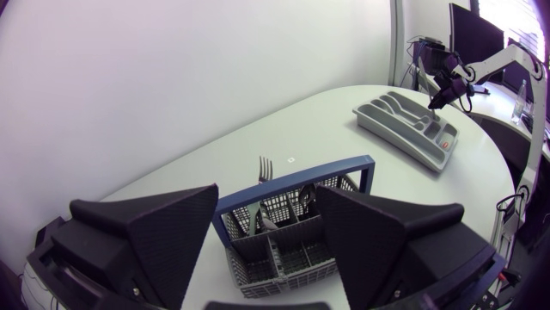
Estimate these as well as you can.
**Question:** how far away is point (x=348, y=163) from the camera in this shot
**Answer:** 0.211m

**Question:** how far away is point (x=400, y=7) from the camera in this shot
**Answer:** 0.598m

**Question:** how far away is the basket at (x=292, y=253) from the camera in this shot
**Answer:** 0.312m

